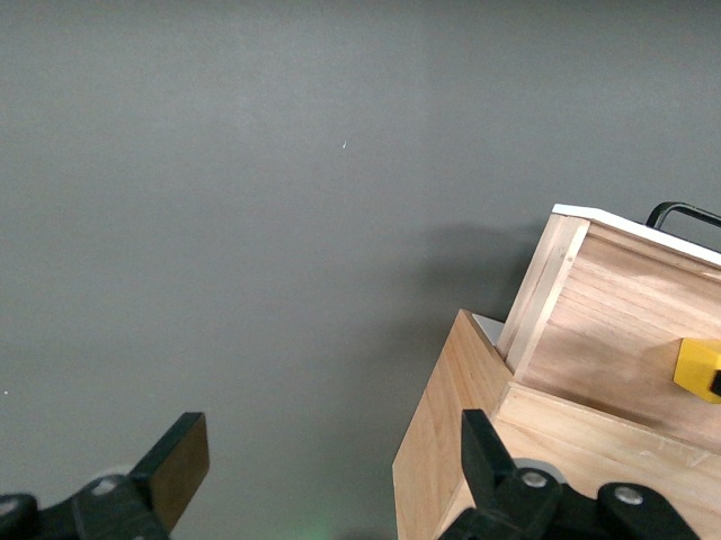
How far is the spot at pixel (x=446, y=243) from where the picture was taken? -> 0.550 m
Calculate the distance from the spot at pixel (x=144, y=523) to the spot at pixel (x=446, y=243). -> 0.494 m
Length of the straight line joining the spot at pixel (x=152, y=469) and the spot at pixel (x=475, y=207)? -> 0.485 m
